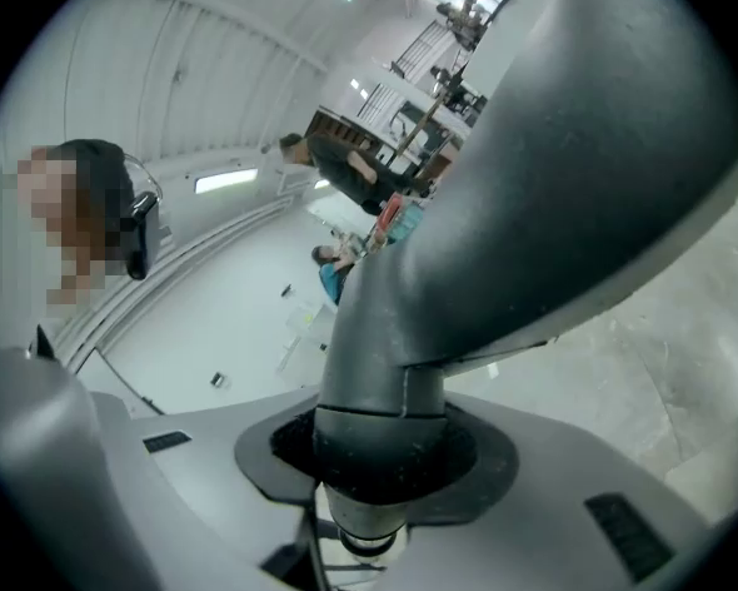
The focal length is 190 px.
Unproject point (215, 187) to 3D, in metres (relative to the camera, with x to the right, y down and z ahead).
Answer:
(-2.097, -1.443, 1.958)

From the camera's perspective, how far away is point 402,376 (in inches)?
2.83

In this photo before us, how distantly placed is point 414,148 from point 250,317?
167.32 inches

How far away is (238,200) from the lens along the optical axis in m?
2.95

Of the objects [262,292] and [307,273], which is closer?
[262,292]

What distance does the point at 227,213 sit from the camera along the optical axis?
287.8cm

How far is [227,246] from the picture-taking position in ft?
9.85

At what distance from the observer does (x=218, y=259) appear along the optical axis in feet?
9.11

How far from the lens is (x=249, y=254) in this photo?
125.33 inches

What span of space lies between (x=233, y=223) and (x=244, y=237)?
52.2 cm

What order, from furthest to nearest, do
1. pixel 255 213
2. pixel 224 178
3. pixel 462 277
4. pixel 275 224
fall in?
pixel 275 224 → pixel 255 213 → pixel 224 178 → pixel 462 277

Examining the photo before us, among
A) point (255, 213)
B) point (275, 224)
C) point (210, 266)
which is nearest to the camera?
point (210, 266)

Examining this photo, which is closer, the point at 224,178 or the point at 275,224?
the point at 224,178

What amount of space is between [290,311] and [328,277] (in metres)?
1.43

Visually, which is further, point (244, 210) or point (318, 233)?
point (318, 233)

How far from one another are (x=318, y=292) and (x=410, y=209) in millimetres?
2760

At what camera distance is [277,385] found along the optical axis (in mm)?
2319

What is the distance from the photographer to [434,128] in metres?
2.73

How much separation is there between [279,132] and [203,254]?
2590 millimetres

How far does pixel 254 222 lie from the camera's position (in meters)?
3.48

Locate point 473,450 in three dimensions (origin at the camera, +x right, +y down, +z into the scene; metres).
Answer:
(0.044, 0.066, 0.061)

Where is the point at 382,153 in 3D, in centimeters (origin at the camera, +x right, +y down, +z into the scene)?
(27.0, -319.9, 363.7)

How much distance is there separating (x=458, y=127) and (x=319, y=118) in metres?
2.80
